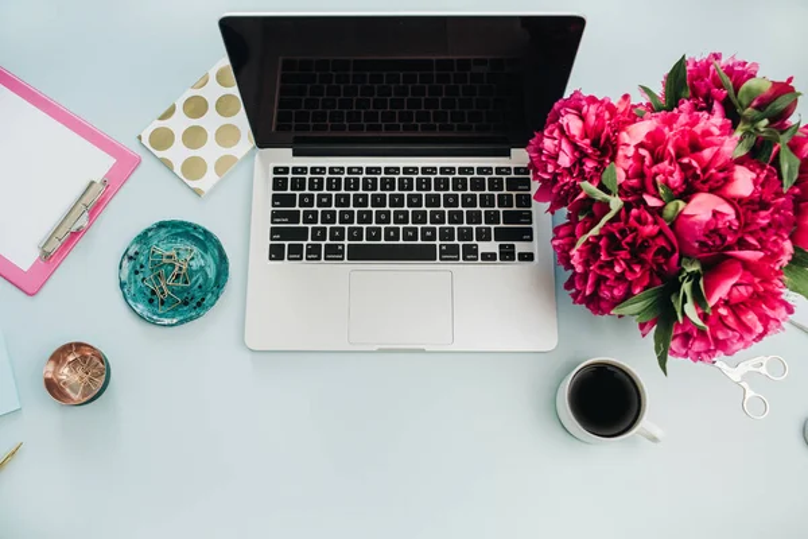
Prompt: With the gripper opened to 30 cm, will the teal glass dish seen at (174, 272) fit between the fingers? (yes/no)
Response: yes

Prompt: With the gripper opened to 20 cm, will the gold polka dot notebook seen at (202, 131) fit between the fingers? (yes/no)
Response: yes

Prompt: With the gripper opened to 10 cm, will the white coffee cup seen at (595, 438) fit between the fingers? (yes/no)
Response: yes

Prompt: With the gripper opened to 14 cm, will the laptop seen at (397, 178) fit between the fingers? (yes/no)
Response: no

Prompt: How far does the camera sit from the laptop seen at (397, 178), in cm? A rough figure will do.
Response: approximately 89 cm

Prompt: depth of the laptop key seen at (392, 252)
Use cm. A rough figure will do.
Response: approximately 88 cm

